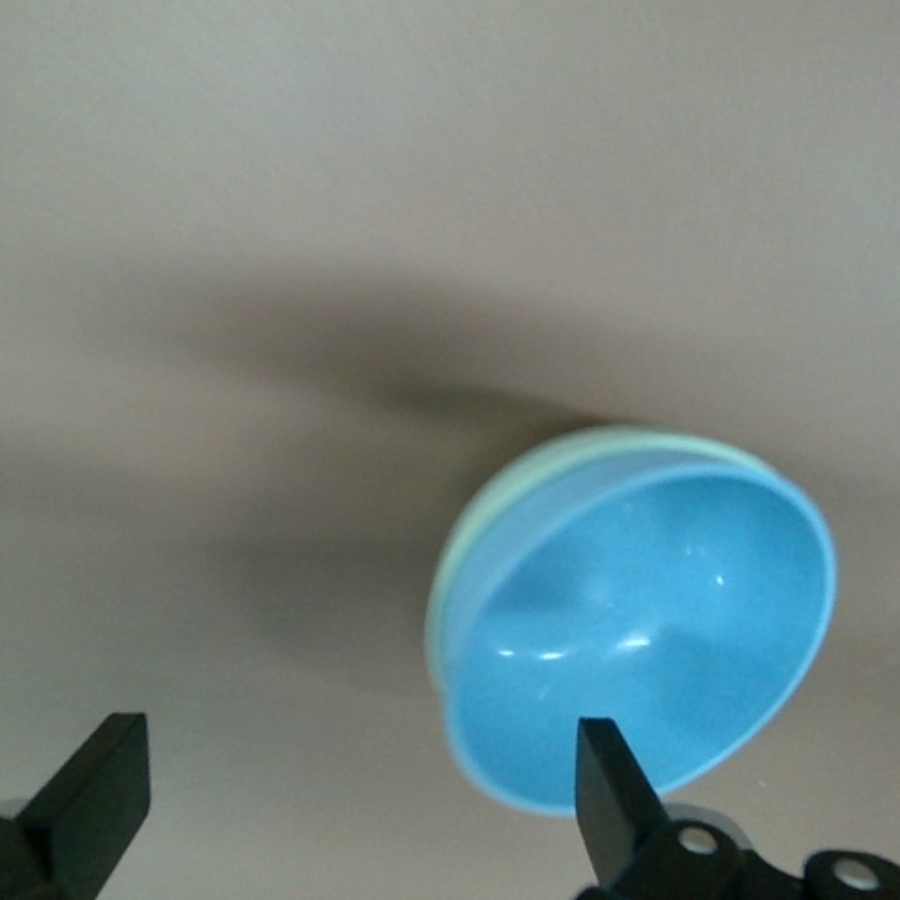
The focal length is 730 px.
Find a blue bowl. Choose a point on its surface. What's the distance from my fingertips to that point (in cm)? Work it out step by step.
Where the fingertips would meet: pixel (365, 732), depth ≈ 16.4 cm
Blue bowl: pixel (636, 576), depth ≈ 26.1 cm
Ahead = object depth - fingertip depth = 26.1 - 16.4 = 9.7 cm
Right of the fingertips ≈ 9.1 cm
Down from the fingertips ≈ -2.0 cm
Straight-line distance = sqrt(ahead^2 + right^2 + down^2) = sqrt(9.7^2 + 9.1^2 + (-2.0)^2) = 13.4 cm
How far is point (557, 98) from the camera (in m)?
0.219
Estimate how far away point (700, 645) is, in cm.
26.4
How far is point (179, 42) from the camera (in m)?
0.204
